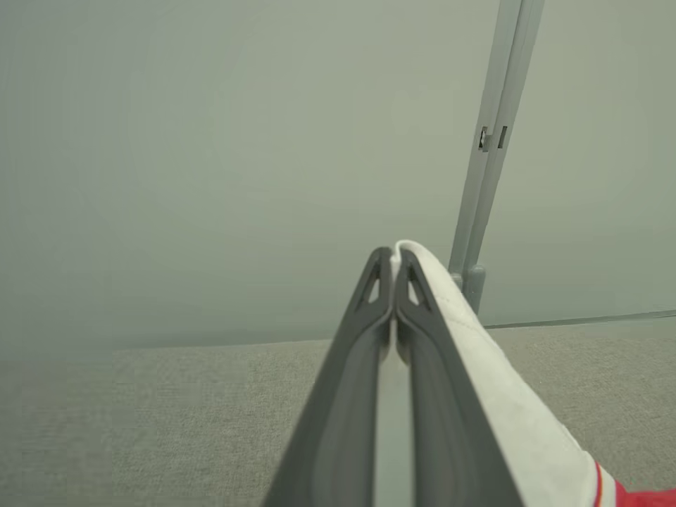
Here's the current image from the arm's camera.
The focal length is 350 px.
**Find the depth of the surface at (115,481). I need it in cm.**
19.6

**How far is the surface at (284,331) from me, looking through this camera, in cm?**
62.0

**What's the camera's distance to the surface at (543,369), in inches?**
10.4

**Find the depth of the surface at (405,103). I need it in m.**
0.440

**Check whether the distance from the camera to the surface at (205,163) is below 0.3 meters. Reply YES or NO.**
NO.

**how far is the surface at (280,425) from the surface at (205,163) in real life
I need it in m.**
0.356

